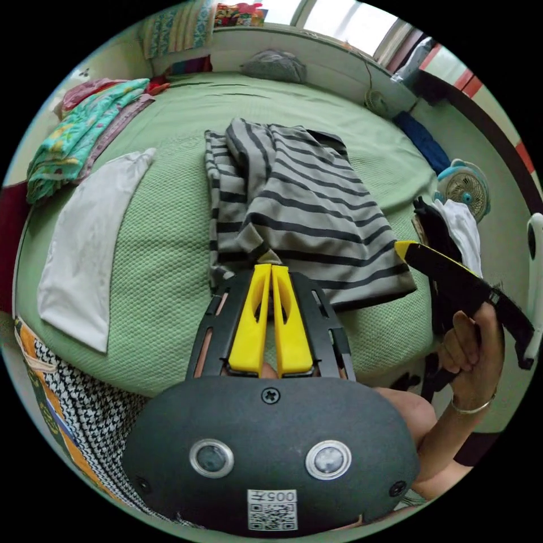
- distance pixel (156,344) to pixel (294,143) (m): 0.414
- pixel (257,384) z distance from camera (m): 0.051
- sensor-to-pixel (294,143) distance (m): 0.244
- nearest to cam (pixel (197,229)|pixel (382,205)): pixel (197,229)
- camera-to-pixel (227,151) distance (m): 0.203
